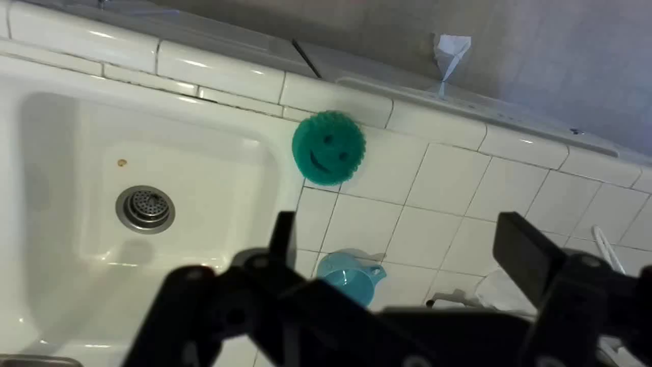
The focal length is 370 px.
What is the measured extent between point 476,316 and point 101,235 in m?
0.836

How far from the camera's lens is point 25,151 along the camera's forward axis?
53.4cm

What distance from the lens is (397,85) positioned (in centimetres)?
68.7

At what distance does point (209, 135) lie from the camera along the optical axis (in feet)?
2.303

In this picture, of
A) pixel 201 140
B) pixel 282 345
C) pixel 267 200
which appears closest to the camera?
pixel 282 345

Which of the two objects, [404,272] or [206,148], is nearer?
[404,272]

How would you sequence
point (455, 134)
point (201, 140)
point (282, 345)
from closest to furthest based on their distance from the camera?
point (282, 345) → point (455, 134) → point (201, 140)

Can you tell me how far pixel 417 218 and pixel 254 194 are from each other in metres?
0.332

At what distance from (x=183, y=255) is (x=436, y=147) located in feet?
1.891

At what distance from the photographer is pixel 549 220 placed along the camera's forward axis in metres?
0.669

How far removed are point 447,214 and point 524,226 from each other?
1.653ft

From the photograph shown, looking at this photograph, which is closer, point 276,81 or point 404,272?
point 276,81

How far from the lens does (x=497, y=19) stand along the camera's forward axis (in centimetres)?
124.9

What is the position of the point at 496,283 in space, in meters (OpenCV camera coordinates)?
(0.313, 0.184, 0.693)

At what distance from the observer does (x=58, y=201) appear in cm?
67.5

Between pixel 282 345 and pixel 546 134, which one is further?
pixel 546 134

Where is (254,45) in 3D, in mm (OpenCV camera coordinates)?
(-117, -224, 605)

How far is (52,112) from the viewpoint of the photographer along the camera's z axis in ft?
1.914

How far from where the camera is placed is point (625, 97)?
4.757ft

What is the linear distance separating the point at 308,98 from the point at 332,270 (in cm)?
25.6

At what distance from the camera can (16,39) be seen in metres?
0.425

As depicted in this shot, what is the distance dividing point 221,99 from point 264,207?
245 millimetres

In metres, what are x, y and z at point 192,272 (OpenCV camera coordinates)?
(-0.038, 0.025, 0.106)
